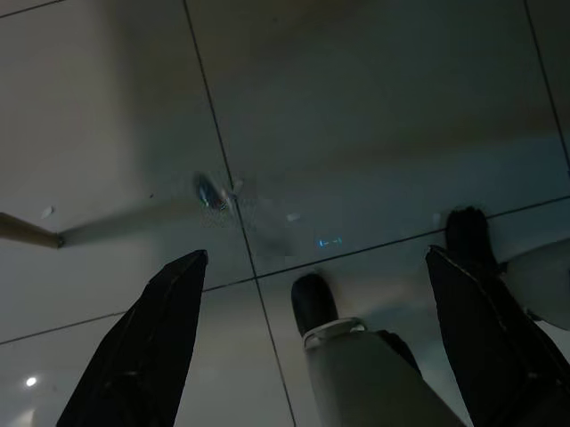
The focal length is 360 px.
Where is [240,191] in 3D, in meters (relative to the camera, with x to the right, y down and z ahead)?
(-0.085, -0.033, 0.635)

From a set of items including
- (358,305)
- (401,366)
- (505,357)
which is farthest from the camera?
(358,305)

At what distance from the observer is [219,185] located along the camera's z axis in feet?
2.089

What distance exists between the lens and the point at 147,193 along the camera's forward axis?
0.640 meters

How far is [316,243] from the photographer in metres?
0.627

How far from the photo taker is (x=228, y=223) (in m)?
0.633

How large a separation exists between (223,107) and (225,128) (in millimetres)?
40

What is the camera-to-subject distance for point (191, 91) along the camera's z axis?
25.71 inches

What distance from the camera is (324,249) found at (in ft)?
2.054

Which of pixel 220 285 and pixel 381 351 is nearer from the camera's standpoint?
pixel 381 351

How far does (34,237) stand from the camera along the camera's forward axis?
1.862 ft

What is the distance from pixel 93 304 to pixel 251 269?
28.7 centimetres

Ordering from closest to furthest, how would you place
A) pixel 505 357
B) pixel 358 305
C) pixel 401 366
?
pixel 505 357 < pixel 401 366 < pixel 358 305

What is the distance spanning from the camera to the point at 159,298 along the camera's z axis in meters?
0.080

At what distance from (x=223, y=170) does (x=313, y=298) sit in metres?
0.272

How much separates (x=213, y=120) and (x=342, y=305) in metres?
0.399

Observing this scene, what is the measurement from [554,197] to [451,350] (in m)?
0.680

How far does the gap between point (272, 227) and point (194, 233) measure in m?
0.139

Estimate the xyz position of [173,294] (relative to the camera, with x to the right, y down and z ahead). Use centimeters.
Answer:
(-2.7, 2.0, 8.4)

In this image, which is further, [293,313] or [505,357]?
[293,313]

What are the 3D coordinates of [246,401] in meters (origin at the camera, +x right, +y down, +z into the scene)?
(-0.074, 0.333, 0.621)

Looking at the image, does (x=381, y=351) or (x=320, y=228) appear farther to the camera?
(x=320, y=228)

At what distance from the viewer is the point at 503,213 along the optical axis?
2.063 ft
